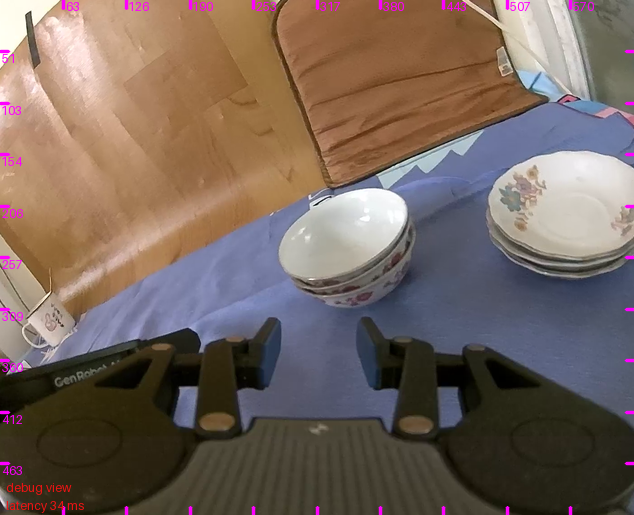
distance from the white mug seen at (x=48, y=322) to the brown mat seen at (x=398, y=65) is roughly 77.9 centimetres
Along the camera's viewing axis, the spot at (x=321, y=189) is 49.0 centimetres out.
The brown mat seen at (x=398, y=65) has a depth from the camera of 44.1 centimetres.
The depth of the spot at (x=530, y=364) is 14.1 centimetres.
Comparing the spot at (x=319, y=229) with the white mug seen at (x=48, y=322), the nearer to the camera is the spot at (x=319, y=229).
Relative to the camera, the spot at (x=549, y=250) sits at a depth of 14.9 centimetres.
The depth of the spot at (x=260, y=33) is 41.8 centimetres.
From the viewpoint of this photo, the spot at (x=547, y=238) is 17.1 centimetres away.
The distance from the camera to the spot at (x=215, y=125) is 49.2 centimetres.
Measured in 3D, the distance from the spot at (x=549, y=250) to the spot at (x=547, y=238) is 2.9 centimetres.
